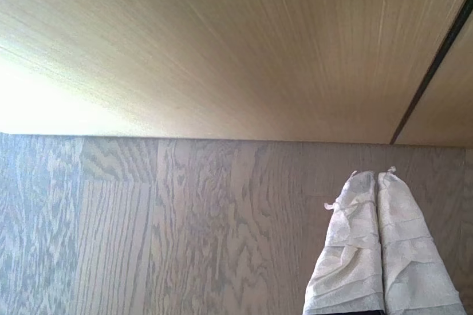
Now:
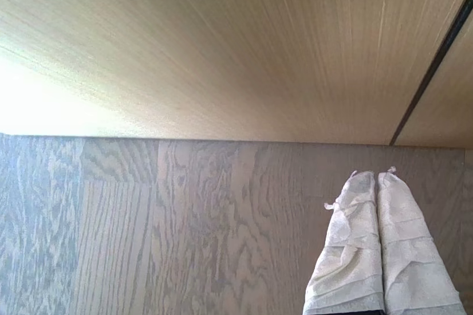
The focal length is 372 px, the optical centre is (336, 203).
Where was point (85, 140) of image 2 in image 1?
[84, 139]
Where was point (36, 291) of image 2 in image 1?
[36, 290]
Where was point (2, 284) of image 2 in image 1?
[2, 284]
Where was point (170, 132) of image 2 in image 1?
[170, 131]
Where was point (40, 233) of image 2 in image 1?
[39, 233]
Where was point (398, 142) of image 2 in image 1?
[399, 141]
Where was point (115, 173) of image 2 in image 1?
[115, 173]
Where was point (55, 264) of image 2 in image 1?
[55, 264]
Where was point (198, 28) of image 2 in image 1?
[196, 28]
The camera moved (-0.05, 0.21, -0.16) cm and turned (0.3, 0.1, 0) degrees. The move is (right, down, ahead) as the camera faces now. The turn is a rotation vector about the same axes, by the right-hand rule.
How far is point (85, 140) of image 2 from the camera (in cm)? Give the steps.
In image 1: (84, 139)
Lens distortion: small
Corrected for the turn = (84, 139) rotated by (-0.3, -0.1, 0) degrees = (83, 141)
Disparity in x = 83 - 85 = -2 px, too small to triangulate
Depth by eye ~ 63.6 cm
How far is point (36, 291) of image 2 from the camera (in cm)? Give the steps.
In image 1: (36, 290)
Lens distortion: too large to triangulate
Depth by eye ~ 63.3 cm
